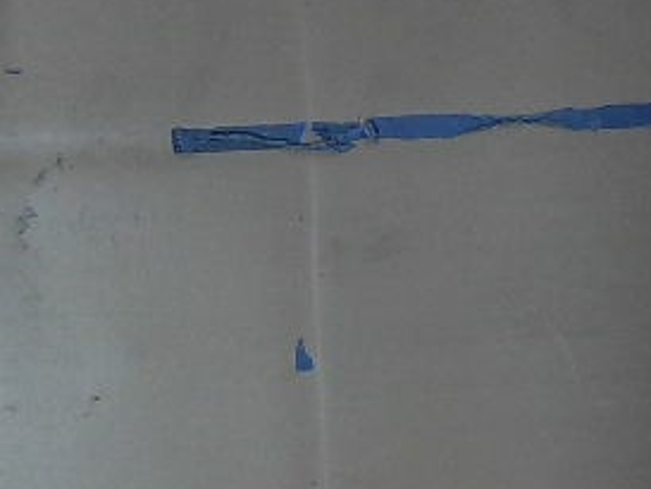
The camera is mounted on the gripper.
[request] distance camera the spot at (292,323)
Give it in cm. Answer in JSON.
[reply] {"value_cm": 47.4}
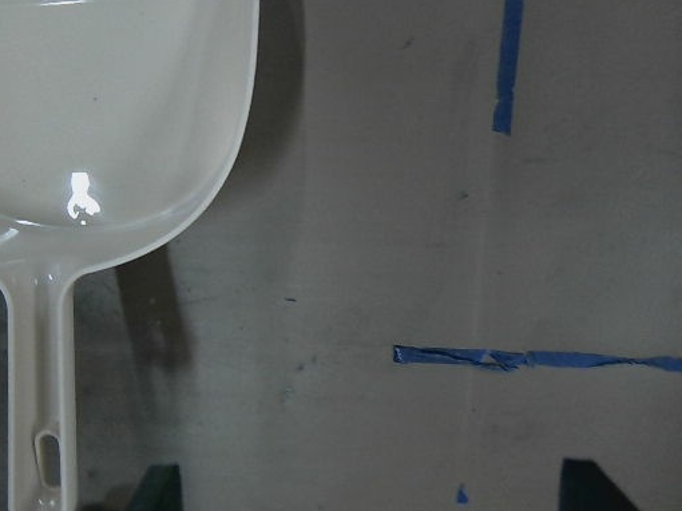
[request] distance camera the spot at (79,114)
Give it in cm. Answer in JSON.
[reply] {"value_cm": 34.9}
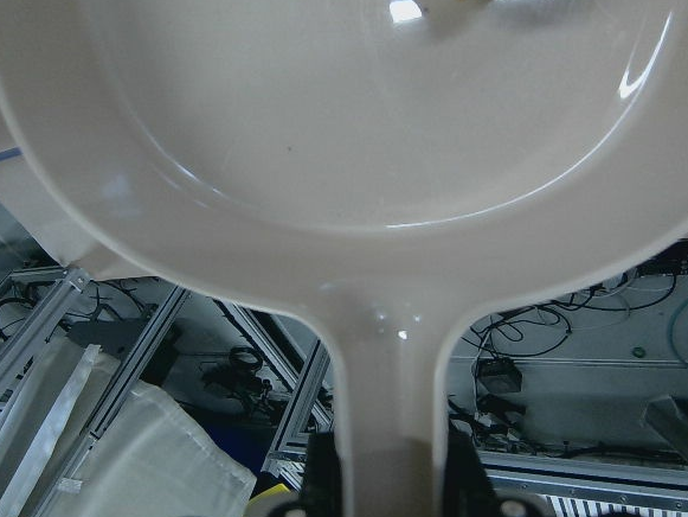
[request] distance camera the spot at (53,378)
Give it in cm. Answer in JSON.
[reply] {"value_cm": 157.0}
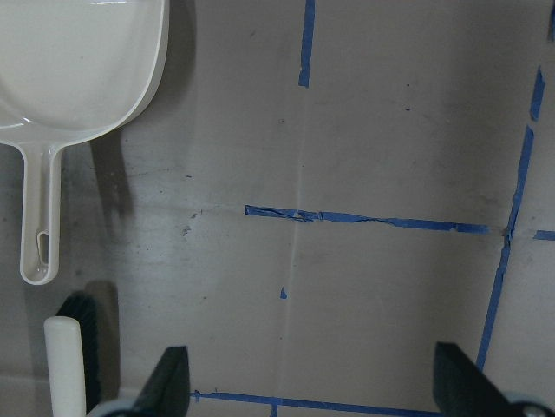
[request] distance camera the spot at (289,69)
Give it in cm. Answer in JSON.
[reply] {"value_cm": 41.0}
